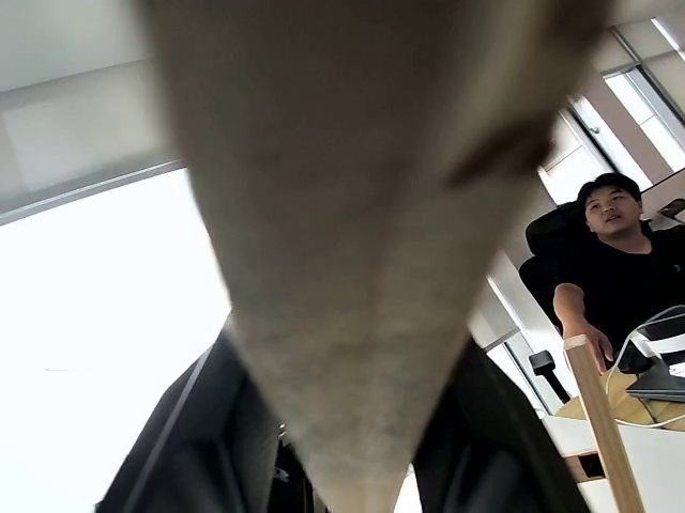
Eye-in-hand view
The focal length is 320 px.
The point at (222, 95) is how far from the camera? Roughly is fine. 4 cm
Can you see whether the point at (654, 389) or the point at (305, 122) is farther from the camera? The point at (654, 389)
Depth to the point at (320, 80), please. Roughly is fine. 4 cm
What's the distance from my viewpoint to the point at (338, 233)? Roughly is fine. 5 cm
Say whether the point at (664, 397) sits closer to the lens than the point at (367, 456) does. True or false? False
